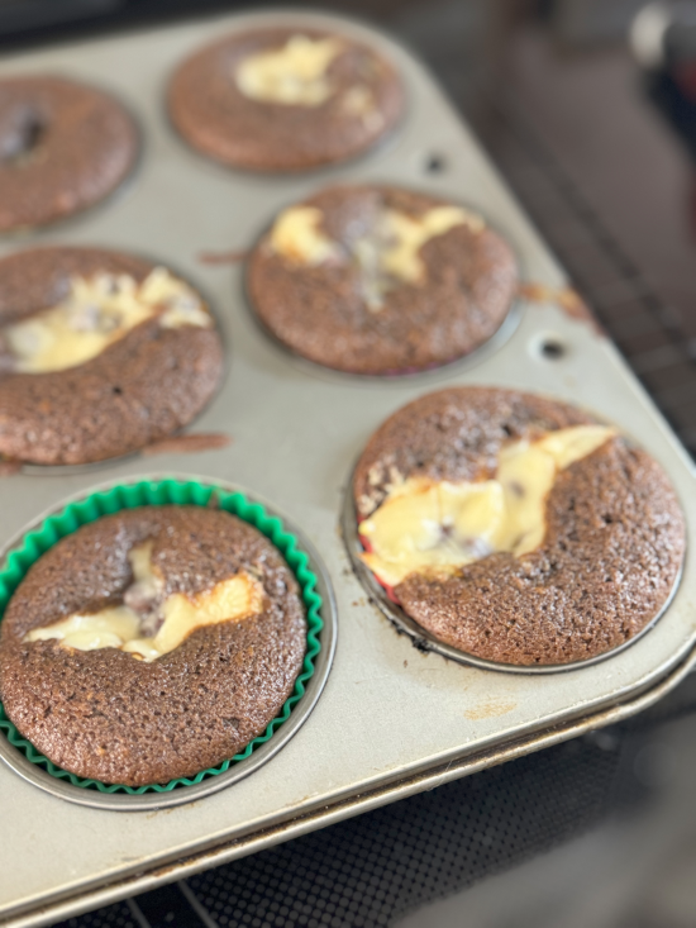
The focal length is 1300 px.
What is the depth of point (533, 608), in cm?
25.6
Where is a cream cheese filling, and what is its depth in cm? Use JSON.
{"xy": [473, 509], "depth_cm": 26.9}
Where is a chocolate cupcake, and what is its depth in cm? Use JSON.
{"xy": [518, 527], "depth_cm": 27.0}
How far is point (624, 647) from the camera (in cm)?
25.8
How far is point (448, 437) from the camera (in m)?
0.277
